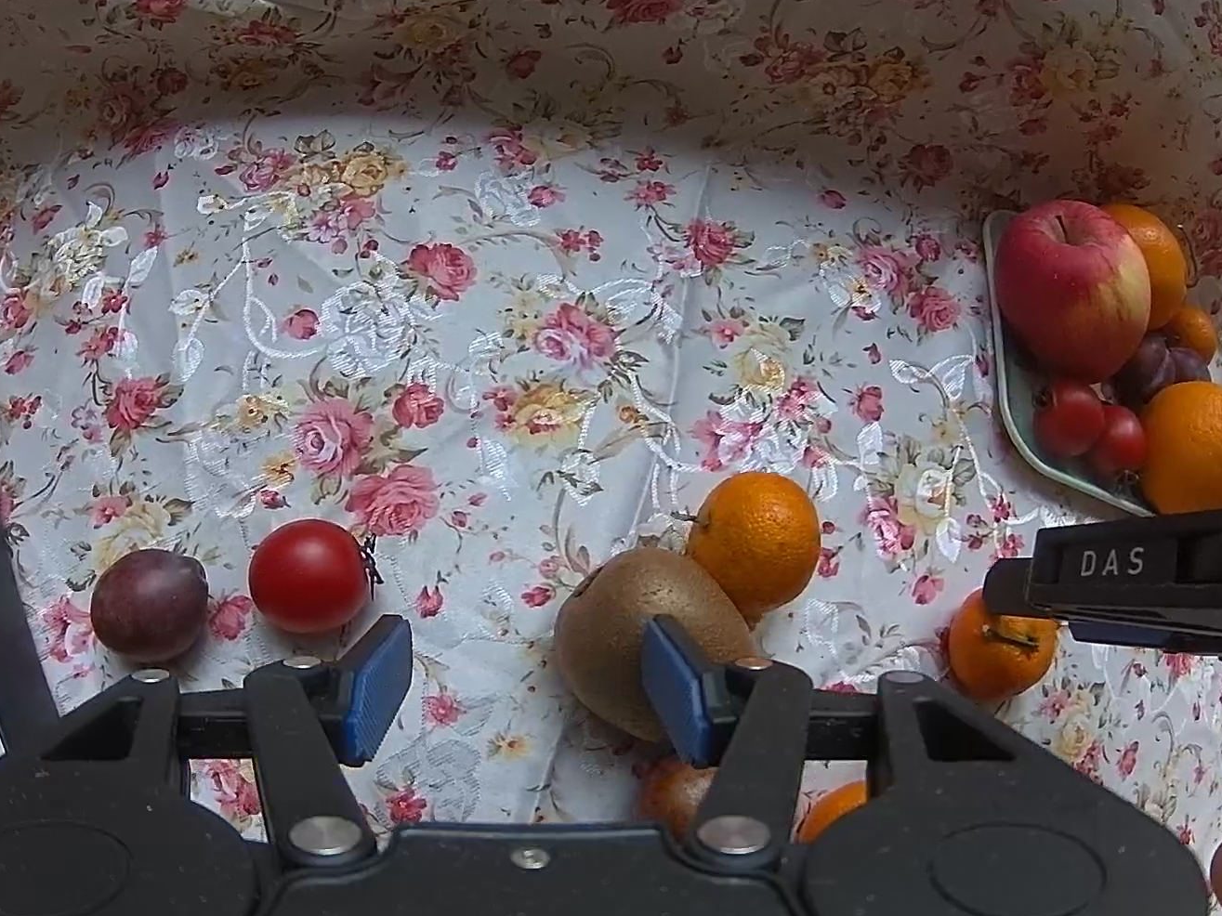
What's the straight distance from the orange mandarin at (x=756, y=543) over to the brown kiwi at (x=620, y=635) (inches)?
1.9
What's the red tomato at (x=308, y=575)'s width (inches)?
1.4
